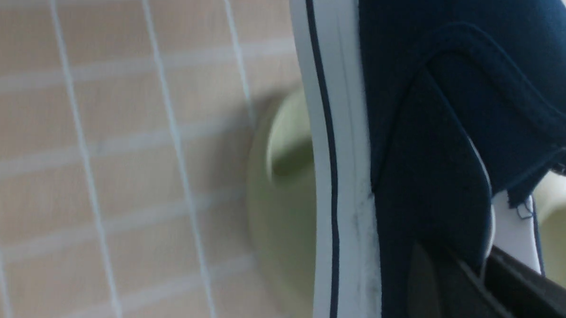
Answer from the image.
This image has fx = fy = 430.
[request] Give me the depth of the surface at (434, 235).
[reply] Depth: 0.106 m.
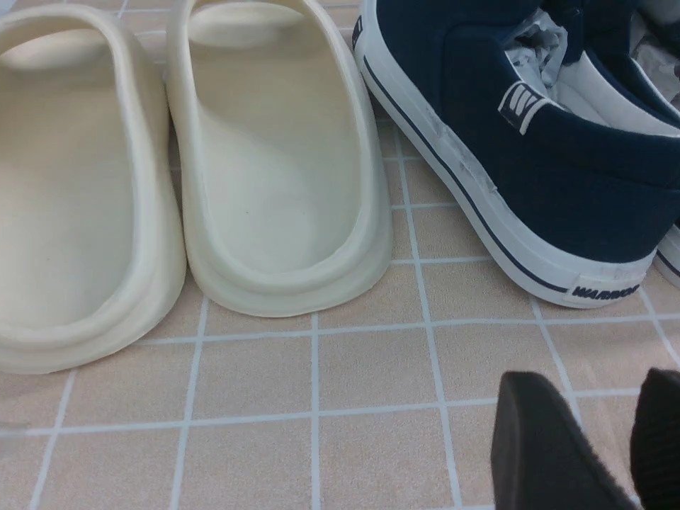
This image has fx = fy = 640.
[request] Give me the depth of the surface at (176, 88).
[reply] Depth: 0.315 m.
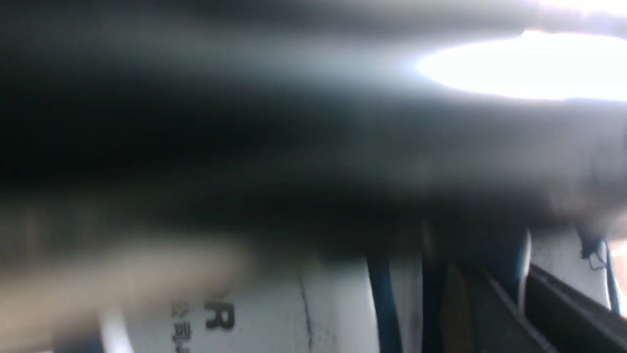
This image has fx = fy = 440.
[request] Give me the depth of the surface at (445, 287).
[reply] Depth: 0.113 m.
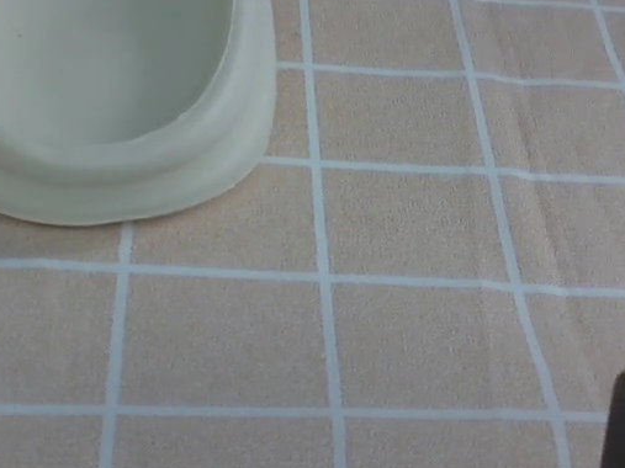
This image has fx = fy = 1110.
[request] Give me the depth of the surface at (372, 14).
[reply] Depth: 0.340 m.
